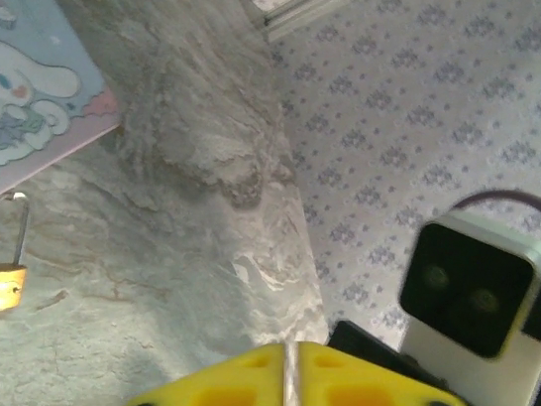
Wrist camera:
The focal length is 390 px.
camera-to-spot at [535, 219] distance (centimeters) = 59.5
the spot at [423, 27] depth (centimeters) = 71.0
the spot at [46, 359] distance from lens (centimeters) = 25.6
the spot at [46, 359] to the spot at [418, 336] dist (centimeters) = 23.7
